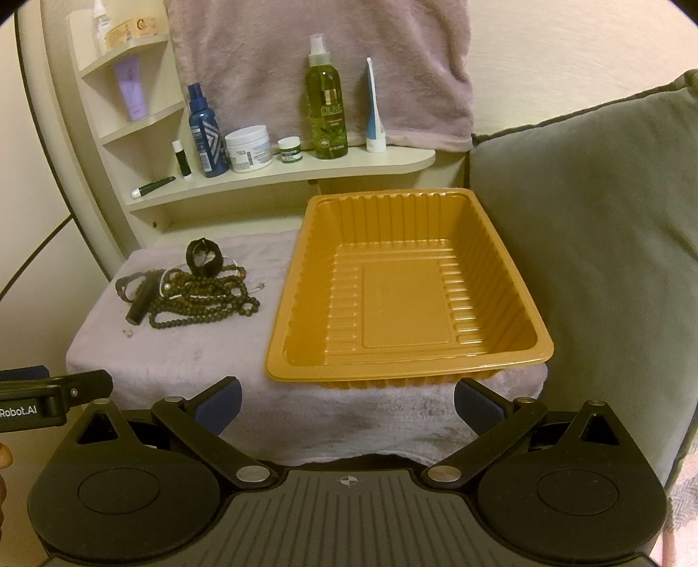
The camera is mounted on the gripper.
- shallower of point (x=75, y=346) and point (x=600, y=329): point (x=600, y=329)
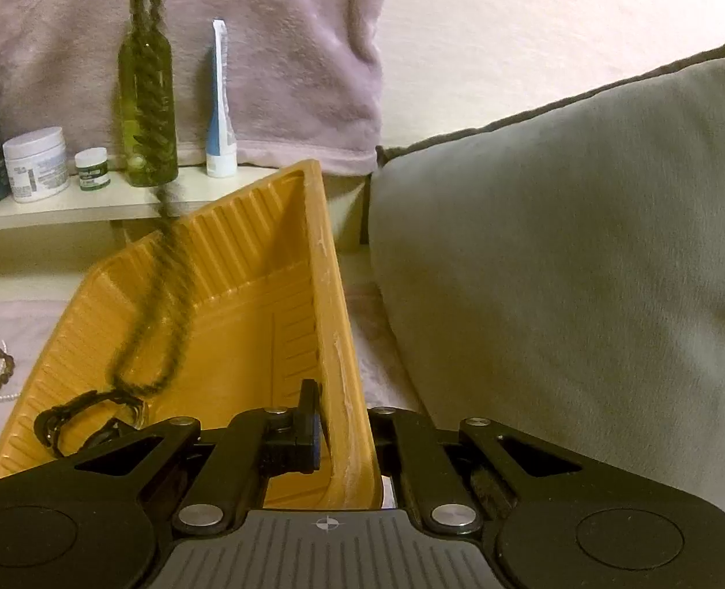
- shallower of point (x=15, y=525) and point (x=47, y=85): point (x=15, y=525)
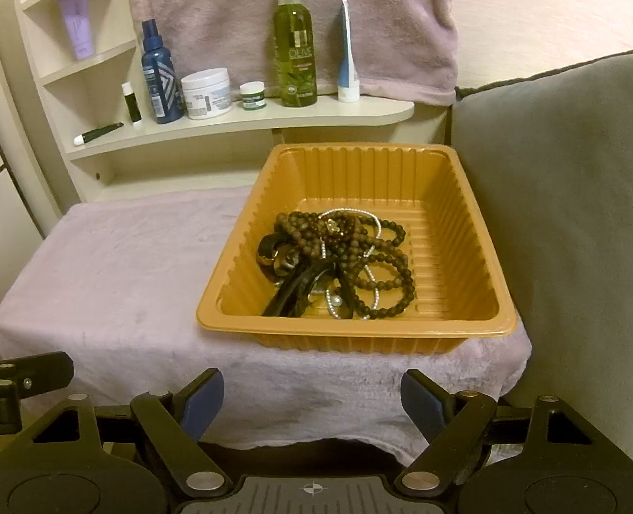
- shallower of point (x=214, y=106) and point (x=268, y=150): point (x=214, y=106)
